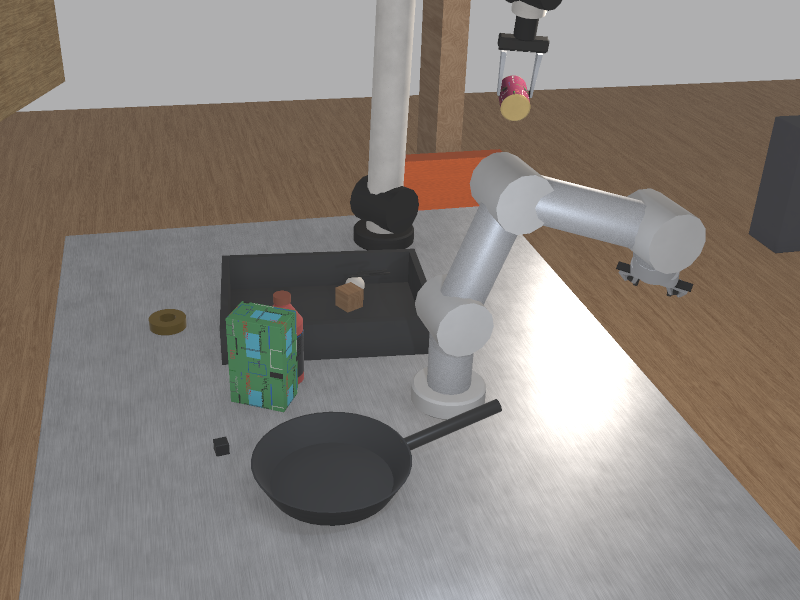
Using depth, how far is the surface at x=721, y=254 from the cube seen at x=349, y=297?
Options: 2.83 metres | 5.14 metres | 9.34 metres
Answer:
2.83 metres
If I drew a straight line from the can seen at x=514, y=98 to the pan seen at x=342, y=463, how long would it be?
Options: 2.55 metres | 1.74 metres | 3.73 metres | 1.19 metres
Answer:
1.19 metres
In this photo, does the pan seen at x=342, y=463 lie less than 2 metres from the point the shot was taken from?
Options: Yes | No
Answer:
Yes
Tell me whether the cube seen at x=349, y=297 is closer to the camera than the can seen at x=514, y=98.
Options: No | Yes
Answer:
Yes
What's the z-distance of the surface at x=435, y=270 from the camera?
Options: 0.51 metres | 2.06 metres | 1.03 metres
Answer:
2.06 metres
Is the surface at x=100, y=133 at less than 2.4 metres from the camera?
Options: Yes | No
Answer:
No
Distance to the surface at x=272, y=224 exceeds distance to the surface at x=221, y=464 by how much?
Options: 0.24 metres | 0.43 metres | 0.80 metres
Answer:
0.80 metres
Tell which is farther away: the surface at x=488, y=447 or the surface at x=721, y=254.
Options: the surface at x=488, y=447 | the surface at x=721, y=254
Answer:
the surface at x=721, y=254
